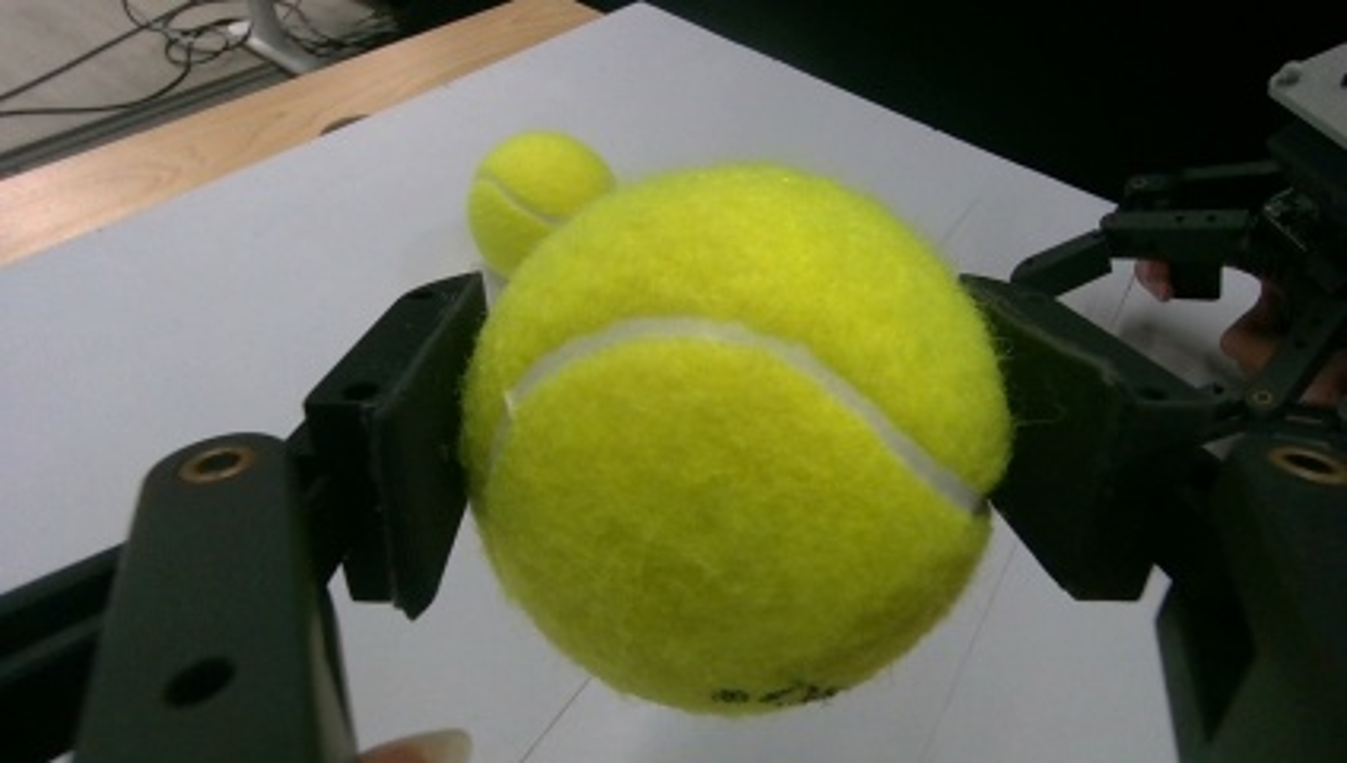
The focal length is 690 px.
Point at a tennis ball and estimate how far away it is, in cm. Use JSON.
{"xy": [735, 418], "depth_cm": 7.2}
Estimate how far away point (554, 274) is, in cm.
8.2
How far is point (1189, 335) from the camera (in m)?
0.35
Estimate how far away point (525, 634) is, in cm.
21.4
